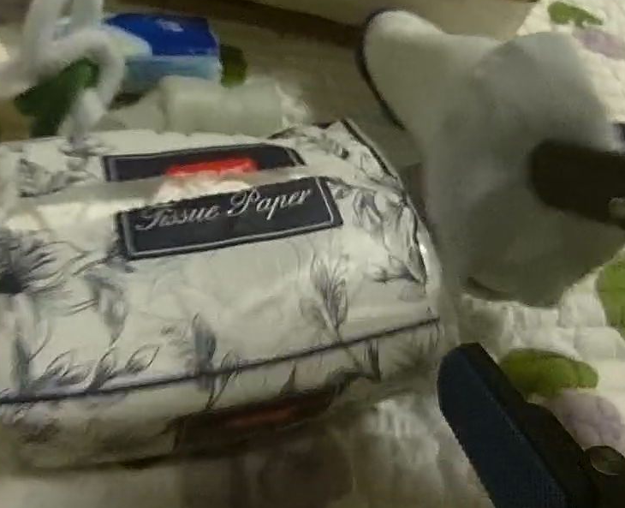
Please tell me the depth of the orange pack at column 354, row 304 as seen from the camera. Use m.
I'd need a view that shows the orange pack, and this one doesn't.

